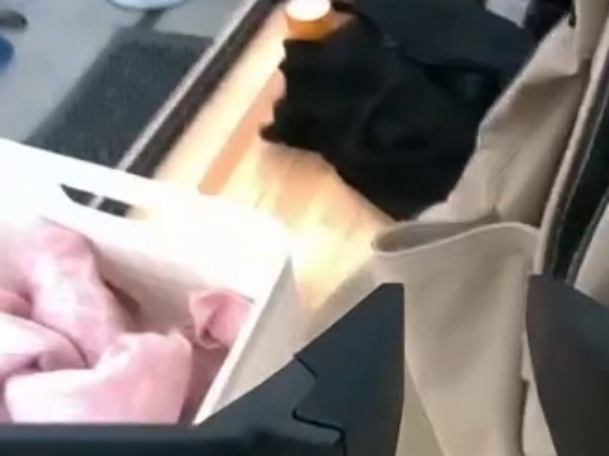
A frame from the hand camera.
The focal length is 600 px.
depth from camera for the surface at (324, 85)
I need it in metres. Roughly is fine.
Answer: 0.61
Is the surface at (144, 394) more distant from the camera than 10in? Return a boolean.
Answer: True
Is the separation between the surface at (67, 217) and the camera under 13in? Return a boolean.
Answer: False
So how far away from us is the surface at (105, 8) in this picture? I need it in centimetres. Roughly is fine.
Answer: 216
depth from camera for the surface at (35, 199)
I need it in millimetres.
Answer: 460
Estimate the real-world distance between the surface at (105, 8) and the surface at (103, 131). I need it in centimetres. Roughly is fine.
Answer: 141
